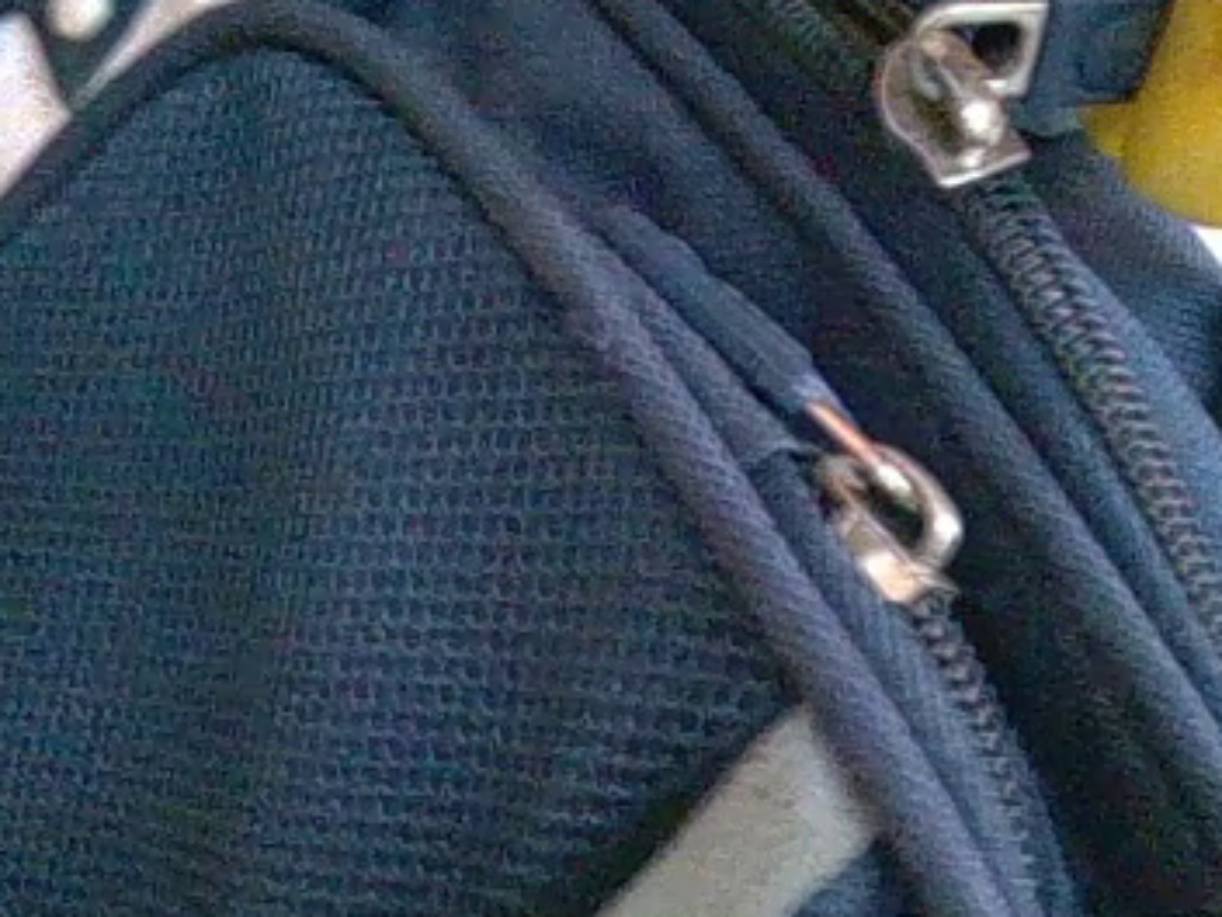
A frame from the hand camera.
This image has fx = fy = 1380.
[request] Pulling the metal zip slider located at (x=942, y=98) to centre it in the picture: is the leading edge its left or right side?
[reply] left
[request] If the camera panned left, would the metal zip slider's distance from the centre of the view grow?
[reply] yes
